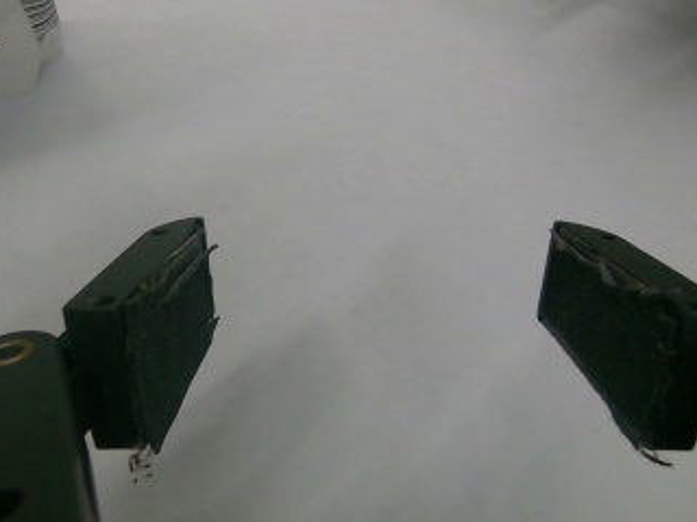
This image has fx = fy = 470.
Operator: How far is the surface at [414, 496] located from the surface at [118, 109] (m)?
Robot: Around 0.169 metres, point to point.
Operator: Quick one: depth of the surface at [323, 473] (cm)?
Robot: 12.4 centimetres, roughly.
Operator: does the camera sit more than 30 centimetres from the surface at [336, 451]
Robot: no
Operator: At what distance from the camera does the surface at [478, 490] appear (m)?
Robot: Roughly 0.128 metres.
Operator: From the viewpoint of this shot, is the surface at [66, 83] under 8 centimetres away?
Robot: no
